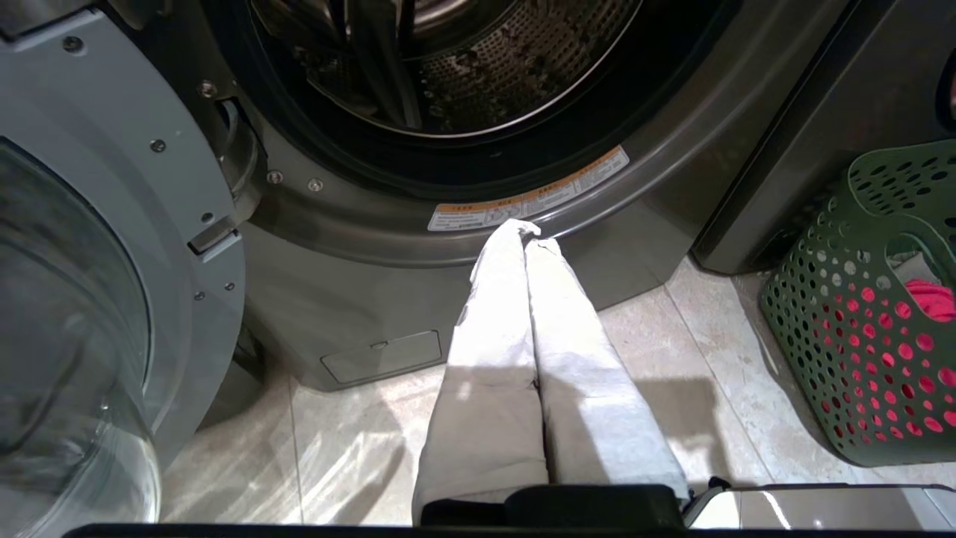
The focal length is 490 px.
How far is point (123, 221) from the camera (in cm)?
28.1
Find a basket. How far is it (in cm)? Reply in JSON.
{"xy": [871, 352], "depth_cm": 62.0}
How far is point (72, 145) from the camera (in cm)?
24.2
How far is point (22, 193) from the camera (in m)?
0.226
